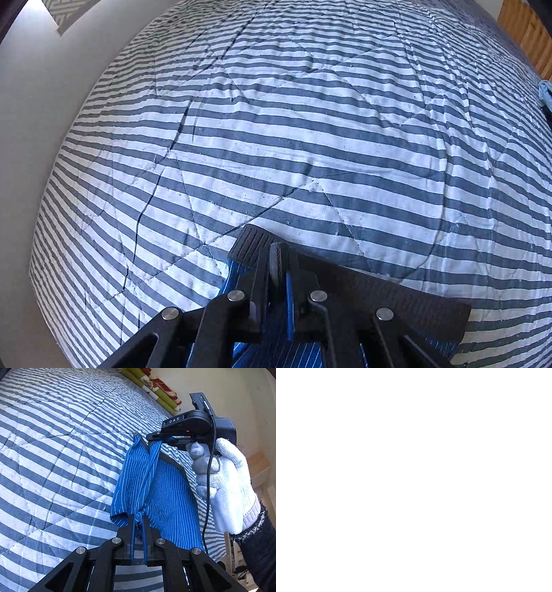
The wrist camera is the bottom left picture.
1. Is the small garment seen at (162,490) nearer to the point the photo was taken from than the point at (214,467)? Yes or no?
No
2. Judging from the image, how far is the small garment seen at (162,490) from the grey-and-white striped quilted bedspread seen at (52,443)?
19.2 centimeters
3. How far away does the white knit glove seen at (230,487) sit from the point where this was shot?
Close to 12.2 centimeters.
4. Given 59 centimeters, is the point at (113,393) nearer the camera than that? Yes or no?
Yes
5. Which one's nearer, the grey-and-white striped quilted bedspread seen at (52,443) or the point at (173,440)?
I'd say the grey-and-white striped quilted bedspread seen at (52,443).
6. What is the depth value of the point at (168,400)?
It's roughly 115.1 centimeters from the lens.
